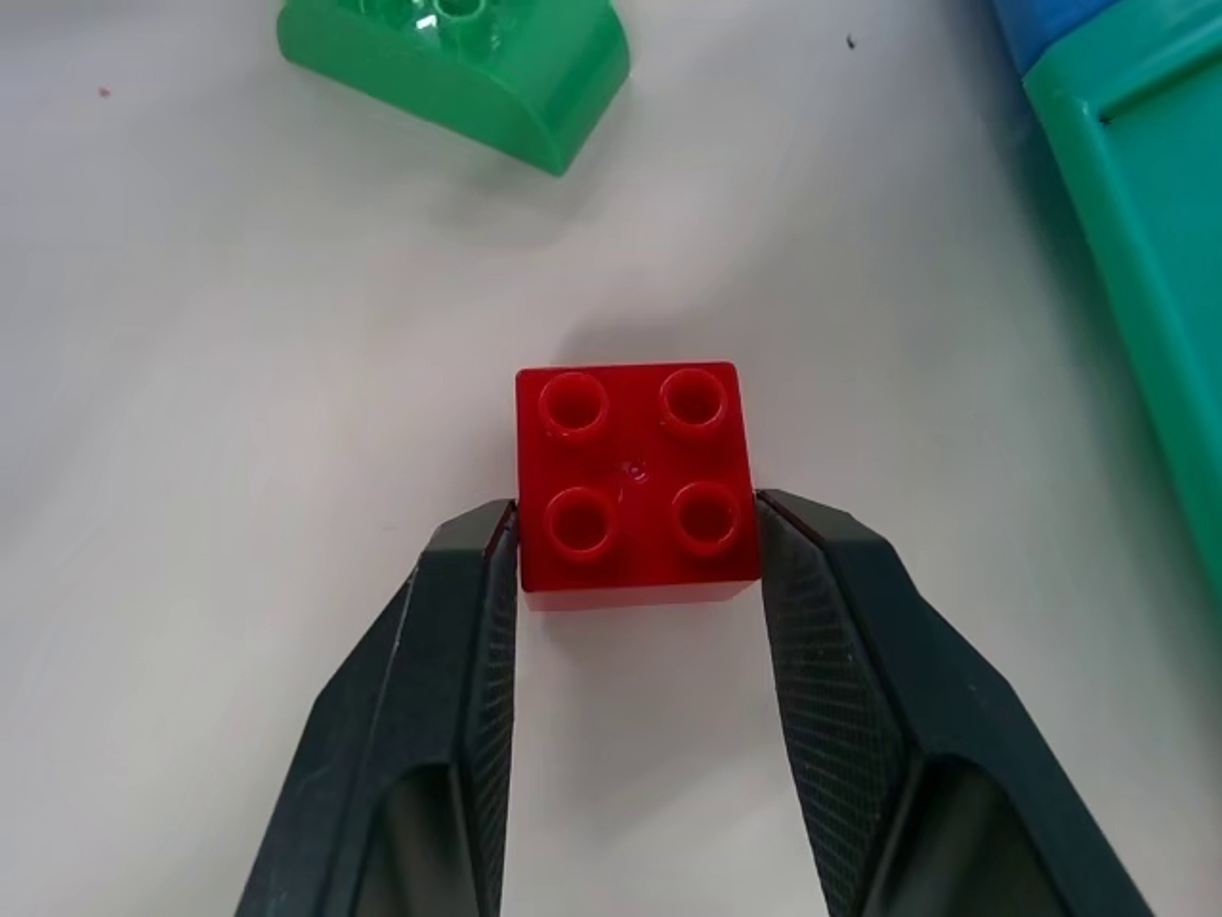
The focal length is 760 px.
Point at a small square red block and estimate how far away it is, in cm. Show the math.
Pixel: (631, 478)
Endpoints: (520, 490), (751, 481)
Apparent size = √((751 - 520)² + (490 - 481)²) = 231 px
Real size ≈ 2.9 cm
Distance = focal length · real size / apparent size = 760 · 2.9 / 231 = 9.5 cm
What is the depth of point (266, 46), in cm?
14.8
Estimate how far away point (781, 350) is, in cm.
13.2
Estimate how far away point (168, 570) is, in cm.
12.0
